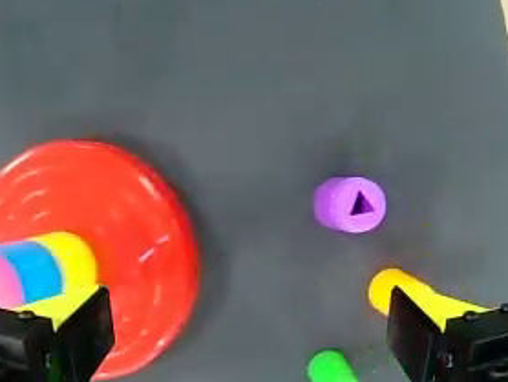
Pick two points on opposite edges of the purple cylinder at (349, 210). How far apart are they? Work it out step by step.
Physical size ≈ 3.0 cm
Edge pixels: (349, 178), (349, 231)
Apparent size = 231 - 178 = 53 px
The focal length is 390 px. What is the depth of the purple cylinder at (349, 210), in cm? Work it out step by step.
Distance from the camera = focal length · physical size / apparent size = 390 · 3.0 / 53 = 22.1 cm
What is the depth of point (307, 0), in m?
0.272
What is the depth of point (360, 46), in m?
0.270
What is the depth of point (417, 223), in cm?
26.0
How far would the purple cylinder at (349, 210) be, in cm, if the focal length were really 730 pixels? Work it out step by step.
Distance from the camera = focal length · physical size / apparent size = 730 · 3.0 / 53 = 41.3 cm
